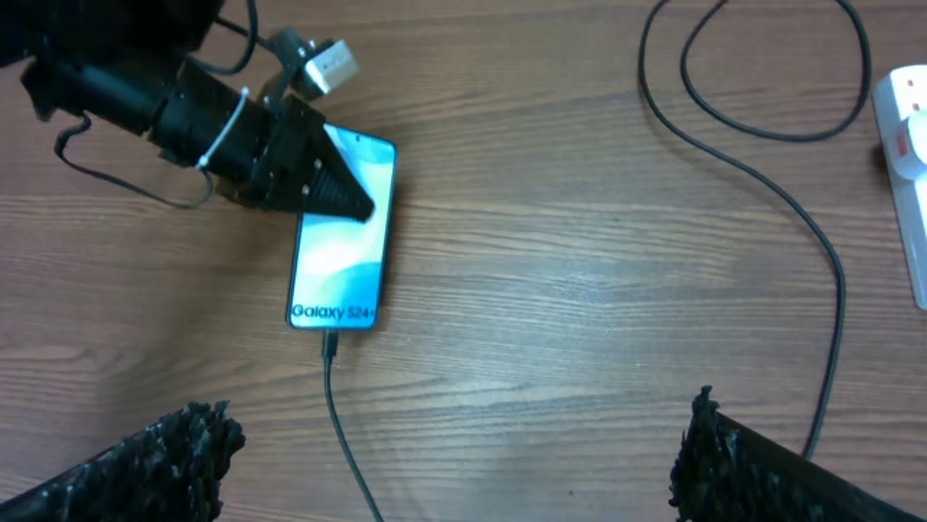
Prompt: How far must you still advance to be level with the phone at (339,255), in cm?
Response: 27.0cm

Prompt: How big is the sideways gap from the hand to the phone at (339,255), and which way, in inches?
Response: left by 3.8in

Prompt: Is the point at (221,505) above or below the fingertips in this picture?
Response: below

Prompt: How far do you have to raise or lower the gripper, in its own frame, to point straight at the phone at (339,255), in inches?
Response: down by 3.2in

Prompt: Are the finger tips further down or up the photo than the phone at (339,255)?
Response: down

